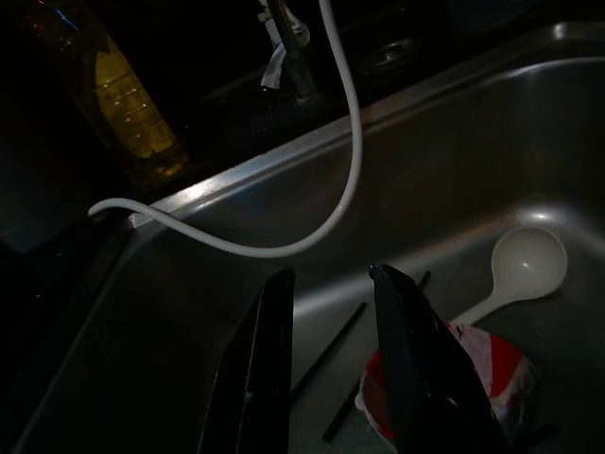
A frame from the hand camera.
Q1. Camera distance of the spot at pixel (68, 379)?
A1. 28.7 cm or so.

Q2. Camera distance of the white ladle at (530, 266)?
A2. 37.5 cm or so.

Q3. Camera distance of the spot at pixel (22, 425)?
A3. 25.0 cm or so.

